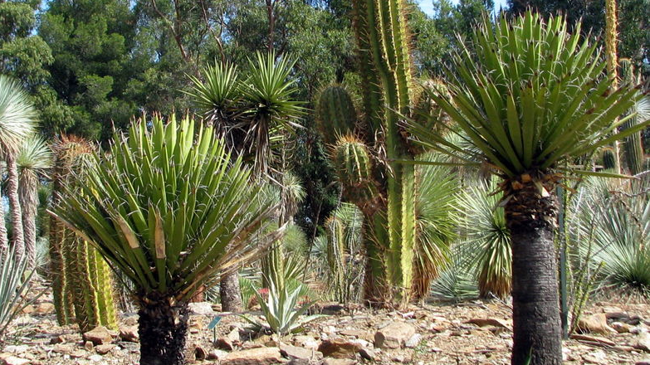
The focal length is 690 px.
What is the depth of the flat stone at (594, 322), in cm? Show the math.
Endpoints: (578, 327), (615, 331)
Actual span ~ 37.2 cm
Span in the image = sqrt((615 - 578)**2 + (331 - 327)**2) = 37 px
Depth = focal length * actual span / span in the image = 690 * 37.2 / 37 = 693.7 cm
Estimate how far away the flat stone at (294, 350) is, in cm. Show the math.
Endpoints: (280, 350), (313, 354)
Actual span ~ 32.0 cm
Span in the image = sqrt((313 - 280)**2 + (354 - 350)**2) = 33 px
Depth = focal length * actual span / span in the image = 690 * 32.0 / 33 = 669.1 cm
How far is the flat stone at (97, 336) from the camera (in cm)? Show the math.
Endpoints: (82, 338), (111, 333)
Actual span ~ 31.5 cm
Span in the image = sqrt((111 - 82)**2 + (338 - 333)**2) = 29 px
Depth = focal length * actual span / span in the image = 690 * 31.5 / 29 = 749.5 cm
